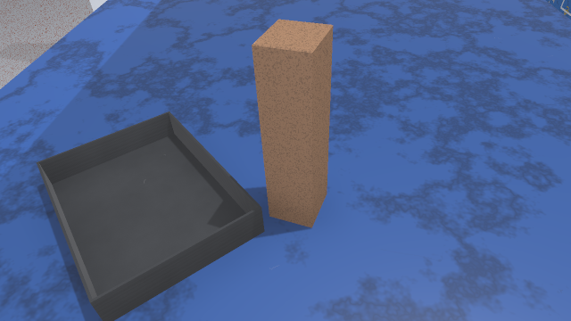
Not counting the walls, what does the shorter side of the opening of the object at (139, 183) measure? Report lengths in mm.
~135 millimetres.
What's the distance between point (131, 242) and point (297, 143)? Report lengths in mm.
~173 millimetres.
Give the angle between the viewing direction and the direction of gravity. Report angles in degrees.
~50°.
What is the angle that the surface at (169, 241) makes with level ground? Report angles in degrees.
~0°.
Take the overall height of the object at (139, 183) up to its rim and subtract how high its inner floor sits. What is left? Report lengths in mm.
~29 millimetres.
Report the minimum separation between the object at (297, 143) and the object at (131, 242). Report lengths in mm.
~13 millimetres.
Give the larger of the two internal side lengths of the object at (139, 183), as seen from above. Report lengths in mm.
~183 millimetres.
